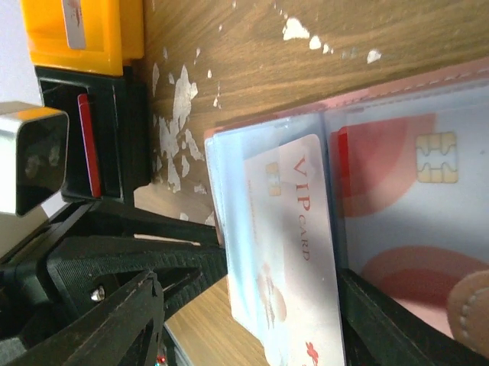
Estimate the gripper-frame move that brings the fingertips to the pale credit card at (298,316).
Head 1.7cm right, 1.3cm down and 0.0cm back.
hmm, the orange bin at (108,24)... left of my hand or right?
I'd say left.
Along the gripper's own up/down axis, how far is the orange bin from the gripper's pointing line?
Nudge it 8.0cm up.
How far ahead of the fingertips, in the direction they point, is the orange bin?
Roughly 15.8cm.
